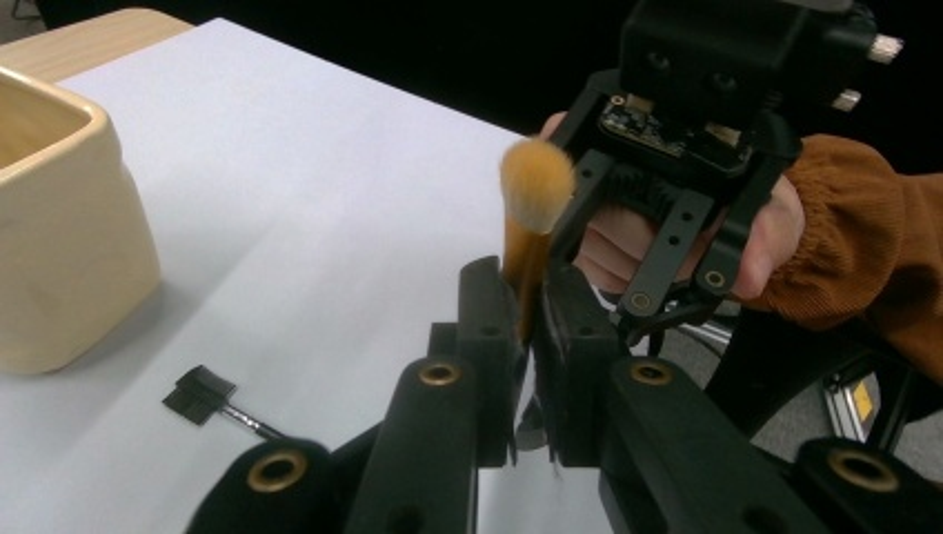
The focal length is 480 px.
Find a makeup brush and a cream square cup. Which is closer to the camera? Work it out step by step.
Makeup brush: at (539, 183), depth ≈ 7.2 cm
Cream square cup: at (81, 265), depth ≈ 21.0 cm
Depths: 7.2 < 21.0
Closer: makeup brush
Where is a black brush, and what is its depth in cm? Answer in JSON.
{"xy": [199, 399], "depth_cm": 23.9}
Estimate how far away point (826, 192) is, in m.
0.23
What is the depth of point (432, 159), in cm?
42.7
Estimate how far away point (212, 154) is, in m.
0.36
